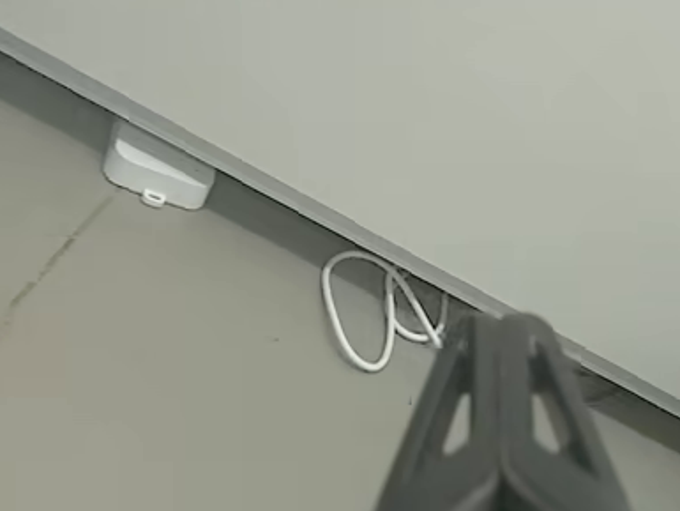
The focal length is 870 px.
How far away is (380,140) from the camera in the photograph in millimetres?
755

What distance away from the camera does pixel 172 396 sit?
2.244 ft

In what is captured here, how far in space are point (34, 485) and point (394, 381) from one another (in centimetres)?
32.1

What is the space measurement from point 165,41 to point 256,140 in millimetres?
107

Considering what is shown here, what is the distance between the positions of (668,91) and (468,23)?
170mm

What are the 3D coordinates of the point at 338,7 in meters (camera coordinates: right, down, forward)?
(0.001, -0.194, 0.694)

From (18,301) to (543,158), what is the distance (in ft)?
1.390

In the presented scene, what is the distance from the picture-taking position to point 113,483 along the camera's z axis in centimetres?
61.5

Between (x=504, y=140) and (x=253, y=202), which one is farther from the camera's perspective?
(x=253, y=202)

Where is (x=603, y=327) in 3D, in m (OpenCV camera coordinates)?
(0.259, 0.072, 0.820)

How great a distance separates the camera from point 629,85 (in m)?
0.673

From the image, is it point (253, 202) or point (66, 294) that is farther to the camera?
point (253, 202)

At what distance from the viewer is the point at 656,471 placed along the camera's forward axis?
88.0 cm

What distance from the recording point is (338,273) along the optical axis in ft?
2.855

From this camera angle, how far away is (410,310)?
0.877 m

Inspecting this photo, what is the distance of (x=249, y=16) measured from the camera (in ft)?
2.348

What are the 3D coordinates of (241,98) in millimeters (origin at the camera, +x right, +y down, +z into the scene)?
(-79, -132, 761)

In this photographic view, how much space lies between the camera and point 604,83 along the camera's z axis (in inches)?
26.63

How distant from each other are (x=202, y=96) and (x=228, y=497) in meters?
0.334

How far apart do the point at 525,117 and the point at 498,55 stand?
0.058 metres
